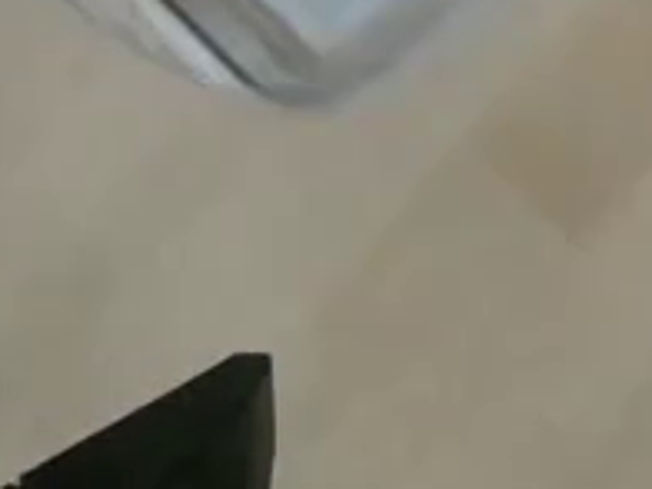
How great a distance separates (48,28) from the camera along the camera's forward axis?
0.318m

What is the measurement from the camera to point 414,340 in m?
0.323

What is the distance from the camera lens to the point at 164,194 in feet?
1.055

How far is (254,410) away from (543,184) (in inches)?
9.20

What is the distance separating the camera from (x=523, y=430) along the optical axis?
1.066 feet

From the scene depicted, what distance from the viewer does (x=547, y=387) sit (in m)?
0.323

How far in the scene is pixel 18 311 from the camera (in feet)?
1.073

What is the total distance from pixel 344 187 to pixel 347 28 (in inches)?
1.84

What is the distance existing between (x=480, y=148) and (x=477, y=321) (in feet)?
0.170

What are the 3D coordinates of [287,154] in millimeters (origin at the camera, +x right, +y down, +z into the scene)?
(-10, -27, 319)

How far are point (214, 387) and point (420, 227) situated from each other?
0.745ft

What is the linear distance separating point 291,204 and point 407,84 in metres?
0.049

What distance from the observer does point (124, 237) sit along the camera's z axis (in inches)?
12.73

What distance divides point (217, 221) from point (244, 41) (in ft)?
0.174

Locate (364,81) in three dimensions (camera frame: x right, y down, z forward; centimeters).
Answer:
(1.2, -4.8, 31.6)

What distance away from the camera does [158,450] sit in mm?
82

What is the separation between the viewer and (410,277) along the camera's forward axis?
32.1cm

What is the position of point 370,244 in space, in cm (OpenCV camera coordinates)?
(1.4, 0.0, 32.1)
